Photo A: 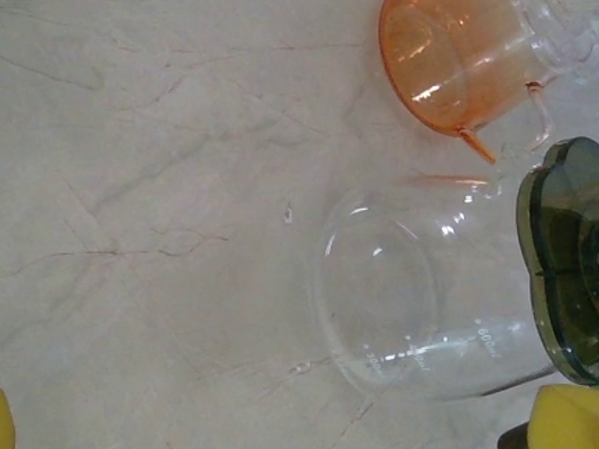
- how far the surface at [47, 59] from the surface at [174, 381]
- Roughly 14 centimeters.
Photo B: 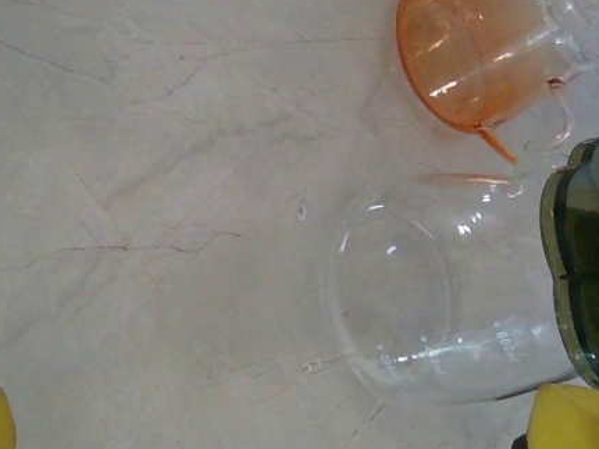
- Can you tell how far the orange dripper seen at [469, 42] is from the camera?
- Roughly 29 centimeters.
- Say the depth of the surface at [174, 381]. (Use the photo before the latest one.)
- Roughly 21 centimeters.
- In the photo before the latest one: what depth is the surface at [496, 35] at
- Roughly 28 centimeters.
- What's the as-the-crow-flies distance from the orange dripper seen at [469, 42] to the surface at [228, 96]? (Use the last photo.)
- Roughly 14 centimeters.
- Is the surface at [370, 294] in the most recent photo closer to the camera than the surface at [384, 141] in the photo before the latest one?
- Yes.
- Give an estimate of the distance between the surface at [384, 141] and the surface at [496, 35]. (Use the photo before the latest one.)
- Roughly 8 centimeters.
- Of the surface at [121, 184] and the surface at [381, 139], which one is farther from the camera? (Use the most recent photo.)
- The surface at [381, 139].
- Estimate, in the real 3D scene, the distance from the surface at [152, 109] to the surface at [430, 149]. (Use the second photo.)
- Roughly 17 centimeters.
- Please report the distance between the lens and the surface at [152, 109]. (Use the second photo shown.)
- Roughly 22 centimeters.
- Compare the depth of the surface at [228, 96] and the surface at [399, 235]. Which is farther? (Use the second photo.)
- The surface at [399, 235].
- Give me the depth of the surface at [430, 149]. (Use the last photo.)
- Roughly 33 centimeters.
